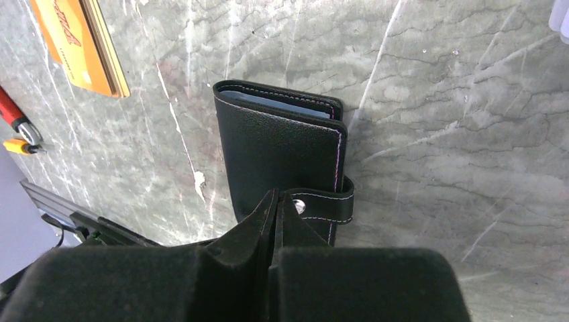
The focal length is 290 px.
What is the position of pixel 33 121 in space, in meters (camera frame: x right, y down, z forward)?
(-0.325, -0.048, 0.366)

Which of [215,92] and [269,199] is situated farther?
[215,92]

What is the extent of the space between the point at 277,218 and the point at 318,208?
0.046 meters

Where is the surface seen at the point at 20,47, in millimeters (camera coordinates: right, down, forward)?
(-261, -108, 280)

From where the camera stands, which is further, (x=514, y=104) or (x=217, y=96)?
(x=217, y=96)

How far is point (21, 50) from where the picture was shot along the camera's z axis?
0.922 feet

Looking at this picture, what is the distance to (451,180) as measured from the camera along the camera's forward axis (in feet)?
0.422

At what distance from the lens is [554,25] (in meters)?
0.081

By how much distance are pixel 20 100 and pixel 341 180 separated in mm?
419

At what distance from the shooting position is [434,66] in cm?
11.0

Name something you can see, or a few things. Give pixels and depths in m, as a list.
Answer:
- card holder (282, 151): 0.145 m
- orange-gold credit card (76, 40): 0.209 m

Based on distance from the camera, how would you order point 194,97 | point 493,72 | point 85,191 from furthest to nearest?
point 85,191, point 194,97, point 493,72

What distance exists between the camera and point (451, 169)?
12.6cm

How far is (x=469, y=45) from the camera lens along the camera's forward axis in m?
0.101

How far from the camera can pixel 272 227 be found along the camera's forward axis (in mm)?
94

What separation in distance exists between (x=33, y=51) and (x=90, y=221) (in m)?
0.274

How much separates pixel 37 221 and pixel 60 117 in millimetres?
437

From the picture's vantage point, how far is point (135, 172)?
288 millimetres
